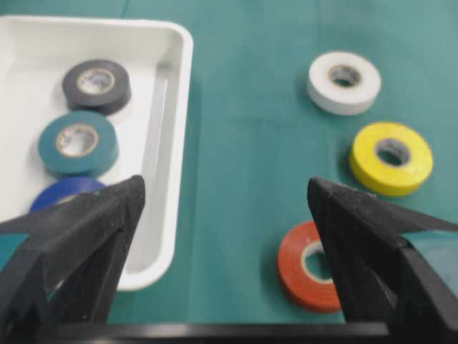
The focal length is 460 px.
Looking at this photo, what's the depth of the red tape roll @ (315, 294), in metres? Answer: 0.352 metres
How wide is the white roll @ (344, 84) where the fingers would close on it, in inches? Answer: 2.9 inches
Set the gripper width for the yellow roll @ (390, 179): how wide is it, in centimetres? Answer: 7.2 centimetres
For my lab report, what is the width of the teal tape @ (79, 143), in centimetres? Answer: 7.0 centimetres
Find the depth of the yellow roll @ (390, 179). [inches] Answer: 16.2 inches
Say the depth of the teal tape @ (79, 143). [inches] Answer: 17.2 inches
